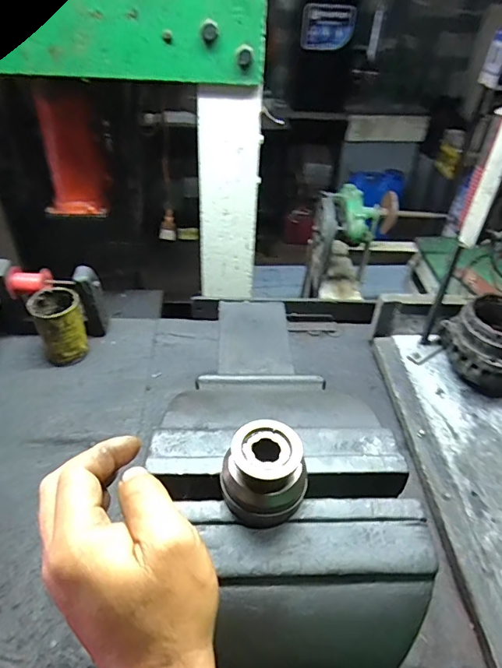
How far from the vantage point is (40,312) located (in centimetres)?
76.1

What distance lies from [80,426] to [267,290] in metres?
1.10

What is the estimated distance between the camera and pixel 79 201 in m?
0.97

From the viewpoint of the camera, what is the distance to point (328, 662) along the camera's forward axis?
281 millimetres

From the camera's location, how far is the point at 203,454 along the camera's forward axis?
349 millimetres

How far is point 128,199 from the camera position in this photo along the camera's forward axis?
49.53 inches

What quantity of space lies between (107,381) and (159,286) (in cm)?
72.3

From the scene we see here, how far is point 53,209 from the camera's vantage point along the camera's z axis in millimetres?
971

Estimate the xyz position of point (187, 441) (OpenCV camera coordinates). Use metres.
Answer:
(-0.050, 0.085, 0.359)

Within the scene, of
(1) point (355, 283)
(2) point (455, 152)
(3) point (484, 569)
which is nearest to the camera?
(3) point (484, 569)

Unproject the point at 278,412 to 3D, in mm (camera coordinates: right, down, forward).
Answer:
(24, 68, 397)

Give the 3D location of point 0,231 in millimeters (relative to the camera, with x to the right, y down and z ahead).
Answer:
(-665, -272, 1207)

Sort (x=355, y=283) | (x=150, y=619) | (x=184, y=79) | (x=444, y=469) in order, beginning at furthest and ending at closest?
(x=355, y=283)
(x=184, y=79)
(x=444, y=469)
(x=150, y=619)

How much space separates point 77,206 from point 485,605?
972 millimetres

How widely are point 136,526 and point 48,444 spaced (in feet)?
1.64

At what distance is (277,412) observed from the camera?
1.302 feet

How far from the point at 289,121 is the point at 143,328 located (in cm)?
225.9

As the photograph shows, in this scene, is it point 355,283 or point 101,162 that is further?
point 355,283

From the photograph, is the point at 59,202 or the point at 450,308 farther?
the point at 59,202

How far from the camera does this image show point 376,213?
1.01 metres

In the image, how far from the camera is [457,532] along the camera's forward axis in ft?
1.86

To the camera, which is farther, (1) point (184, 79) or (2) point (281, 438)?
(1) point (184, 79)

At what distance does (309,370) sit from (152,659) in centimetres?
62.6
